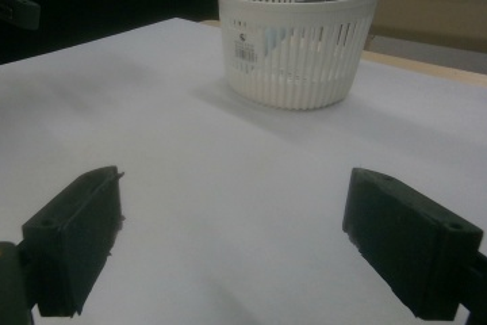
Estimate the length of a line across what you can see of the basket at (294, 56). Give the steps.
Real size ≈ 13.5 cm
Edge pixels: (223, 54), (360, 54)
Size in the image = 360 - 223 = 137 px
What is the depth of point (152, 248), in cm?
18.7
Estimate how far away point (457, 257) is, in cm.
6.5
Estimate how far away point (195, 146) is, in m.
0.268
